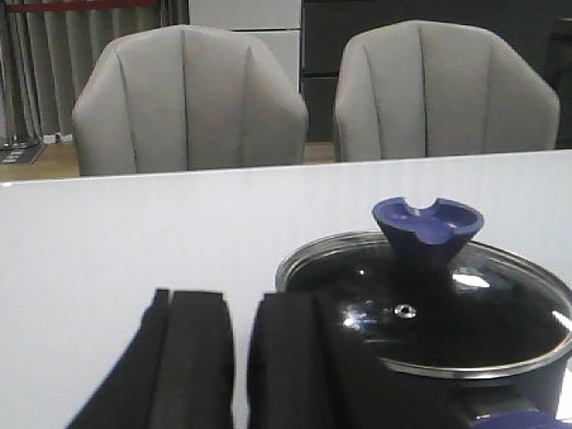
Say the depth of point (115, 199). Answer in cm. Its depth is about 78.4 cm.
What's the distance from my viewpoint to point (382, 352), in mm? Maybe 316 mm.
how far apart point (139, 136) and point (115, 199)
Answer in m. The distance is about 0.577 m.
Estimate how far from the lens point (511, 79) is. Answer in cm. Roughly 136.8 cm.
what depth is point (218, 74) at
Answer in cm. 135.6 cm, roughly.
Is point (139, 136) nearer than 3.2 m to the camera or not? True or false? true
